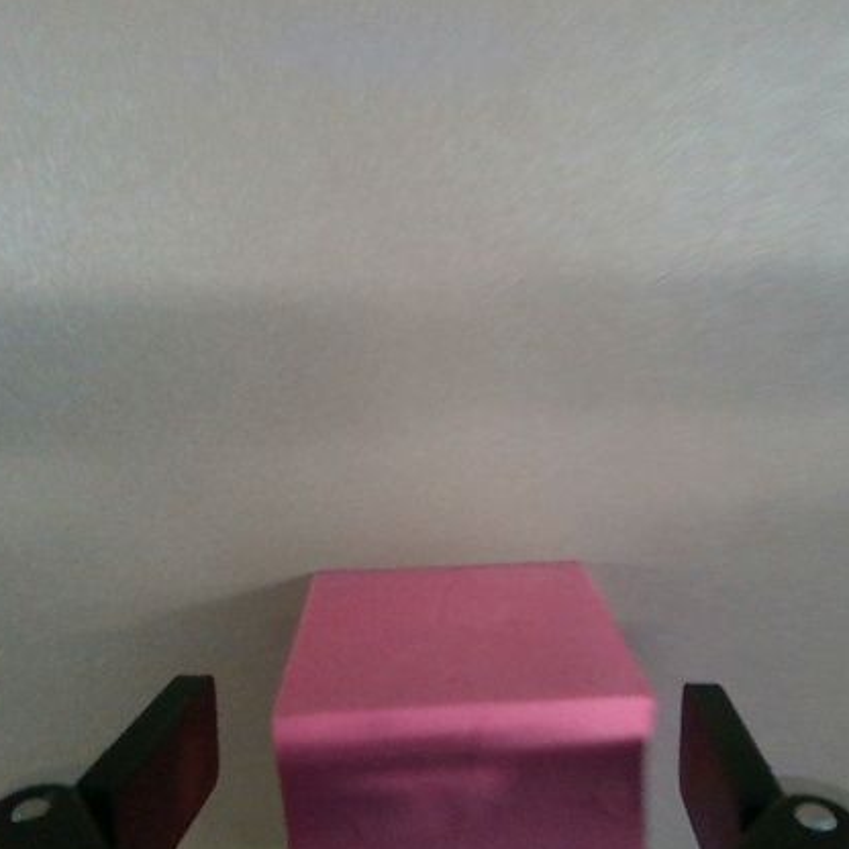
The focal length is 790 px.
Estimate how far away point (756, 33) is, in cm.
15.8
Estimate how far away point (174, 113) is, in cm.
15.2
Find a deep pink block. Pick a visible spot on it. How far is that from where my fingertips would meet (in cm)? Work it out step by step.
Where the fingertips would meet: at (450, 723), depth: about 16.4 cm
Deep pink block: at (464, 717), depth: about 11.8 cm
Ahead = object depth - fingertip depth = 11.8 - 16.4 = -4.6 cm
Right of the fingertips: about 0.5 cm
Down from the fingertips: about -1.9 cm
Straight-line distance = sqrt(ahead^2 + right^2 + down^2) = sqrt((-4.6)^2 + 0.5^2 + (-1.9)^2) = 5.0 cm
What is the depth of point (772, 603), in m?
0.18
